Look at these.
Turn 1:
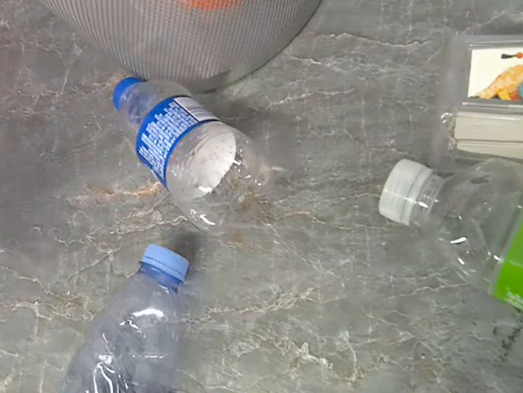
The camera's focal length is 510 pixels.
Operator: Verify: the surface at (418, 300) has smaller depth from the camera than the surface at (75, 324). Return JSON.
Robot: {"value": true}
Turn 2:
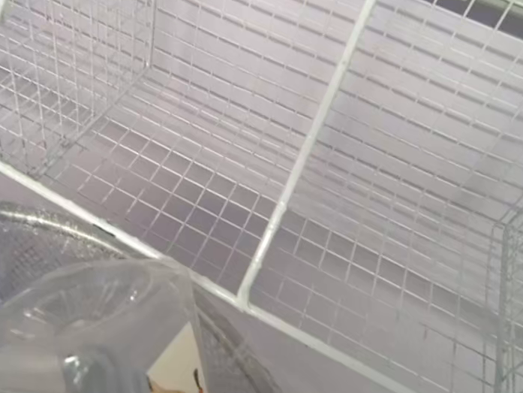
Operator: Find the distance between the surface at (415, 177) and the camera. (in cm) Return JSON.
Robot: {"value_cm": 31.1}
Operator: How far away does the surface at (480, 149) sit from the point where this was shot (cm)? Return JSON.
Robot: {"value_cm": 28.8}
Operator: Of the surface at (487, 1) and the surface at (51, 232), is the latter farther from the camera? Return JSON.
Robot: {"value": false}
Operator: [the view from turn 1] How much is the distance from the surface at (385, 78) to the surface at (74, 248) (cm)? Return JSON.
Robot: {"value_cm": 26.6}
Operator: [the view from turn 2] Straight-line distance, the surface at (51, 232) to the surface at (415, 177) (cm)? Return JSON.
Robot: {"value_cm": 21.2}
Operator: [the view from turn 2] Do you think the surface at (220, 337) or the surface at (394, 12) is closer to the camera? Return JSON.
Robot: {"value": "surface at (220, 337)"}
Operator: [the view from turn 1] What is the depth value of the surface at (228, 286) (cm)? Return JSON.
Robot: {"value_cm": 34.8}
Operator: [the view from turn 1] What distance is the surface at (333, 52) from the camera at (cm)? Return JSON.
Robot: {"value_cm": 37.7}
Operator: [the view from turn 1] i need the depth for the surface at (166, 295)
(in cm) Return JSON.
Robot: {"value_cm": 35.2}
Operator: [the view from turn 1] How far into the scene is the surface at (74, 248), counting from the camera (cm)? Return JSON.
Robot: {"value_cm": 40.2}
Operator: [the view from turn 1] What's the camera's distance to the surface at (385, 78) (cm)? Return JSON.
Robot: {"value_cm": 35.7}
